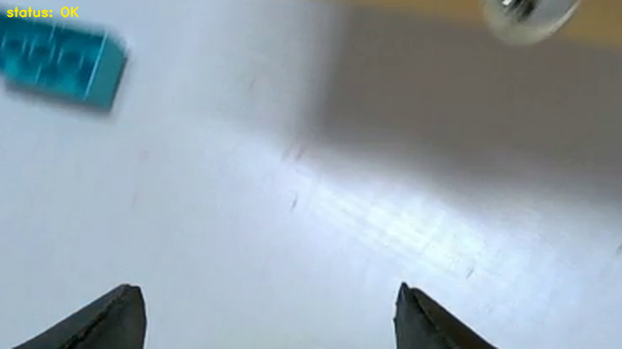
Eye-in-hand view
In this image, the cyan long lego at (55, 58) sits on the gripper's left.
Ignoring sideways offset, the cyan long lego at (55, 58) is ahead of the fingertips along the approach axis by 0.18 m.
